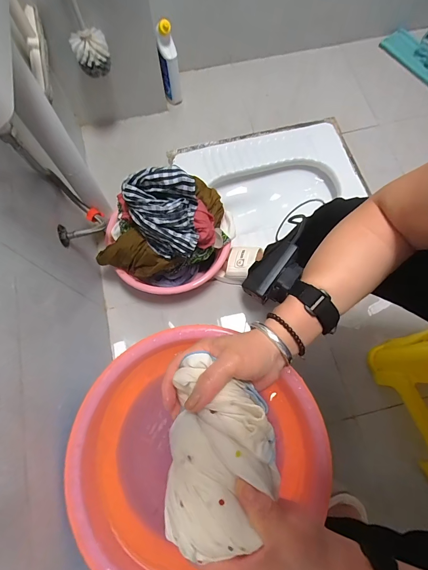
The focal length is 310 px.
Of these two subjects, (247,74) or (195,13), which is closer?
(195,13)

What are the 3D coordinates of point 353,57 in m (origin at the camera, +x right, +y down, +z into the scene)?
(0.462, -0.753, 1.015)

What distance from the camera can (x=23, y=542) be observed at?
0.331 meters

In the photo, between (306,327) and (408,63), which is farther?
(408,63)

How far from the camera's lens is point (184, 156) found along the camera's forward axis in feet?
3.062

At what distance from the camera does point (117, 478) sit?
1.436 ft

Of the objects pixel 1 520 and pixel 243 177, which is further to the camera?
pixel 243 177

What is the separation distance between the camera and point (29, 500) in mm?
358

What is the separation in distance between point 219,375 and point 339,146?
3.015 ft

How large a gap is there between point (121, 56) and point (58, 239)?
0.644 metres

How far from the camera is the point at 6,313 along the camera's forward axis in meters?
0.386

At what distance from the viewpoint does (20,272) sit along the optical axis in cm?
43.9

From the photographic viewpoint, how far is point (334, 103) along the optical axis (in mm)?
966

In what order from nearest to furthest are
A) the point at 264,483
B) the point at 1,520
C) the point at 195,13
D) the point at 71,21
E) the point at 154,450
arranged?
the point at 264,483 < the point at 1,520 < the point at 154,450 < the point at 71,21 < the point at 195,13

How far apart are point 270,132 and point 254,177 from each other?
0.143m

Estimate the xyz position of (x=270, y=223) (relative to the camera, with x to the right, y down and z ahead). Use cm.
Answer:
(18.8, -20.5, 101.2)

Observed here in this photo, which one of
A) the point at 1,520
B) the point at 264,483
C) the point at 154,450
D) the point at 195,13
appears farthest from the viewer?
the point at 195,13

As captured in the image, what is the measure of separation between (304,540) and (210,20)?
3.604ft

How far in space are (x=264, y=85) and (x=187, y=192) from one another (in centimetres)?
57.7

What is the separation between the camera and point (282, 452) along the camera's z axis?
0.440m

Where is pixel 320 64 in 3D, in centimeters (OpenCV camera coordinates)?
(34.8, -72.6, 100.6)

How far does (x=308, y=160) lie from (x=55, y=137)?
0.708 metres

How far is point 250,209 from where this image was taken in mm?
1010
